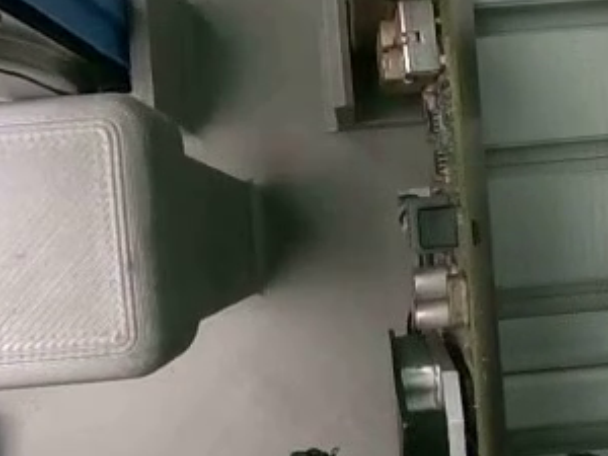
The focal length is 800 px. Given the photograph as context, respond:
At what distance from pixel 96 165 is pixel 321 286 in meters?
0.144

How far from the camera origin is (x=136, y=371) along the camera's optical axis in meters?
0.082

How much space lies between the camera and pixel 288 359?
0.222 meters

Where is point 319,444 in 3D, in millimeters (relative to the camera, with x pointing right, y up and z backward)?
(5, -60, -221)

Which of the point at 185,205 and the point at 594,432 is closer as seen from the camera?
the point at 185,205

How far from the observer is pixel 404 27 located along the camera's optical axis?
0.455 feet

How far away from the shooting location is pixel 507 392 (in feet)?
0.723

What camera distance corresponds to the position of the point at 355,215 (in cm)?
22.0

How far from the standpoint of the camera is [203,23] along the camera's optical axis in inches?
8.83

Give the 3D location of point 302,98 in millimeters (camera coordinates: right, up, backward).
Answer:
(0, 36, -222)

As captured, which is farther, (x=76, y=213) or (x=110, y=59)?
(x=110, y=59)

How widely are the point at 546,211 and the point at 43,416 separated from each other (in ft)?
0.491

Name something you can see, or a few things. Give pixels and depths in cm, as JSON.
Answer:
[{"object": "gpu", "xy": [452, 333], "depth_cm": 14.9}, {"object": "grey printed block", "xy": [19, 242], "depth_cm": 8.1}]

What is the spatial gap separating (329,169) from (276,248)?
0.026 meters

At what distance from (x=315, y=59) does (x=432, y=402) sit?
112mm

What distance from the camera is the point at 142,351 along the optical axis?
0.081m

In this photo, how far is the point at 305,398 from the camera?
0.221 m

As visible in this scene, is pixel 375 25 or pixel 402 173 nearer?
pixel 375 25
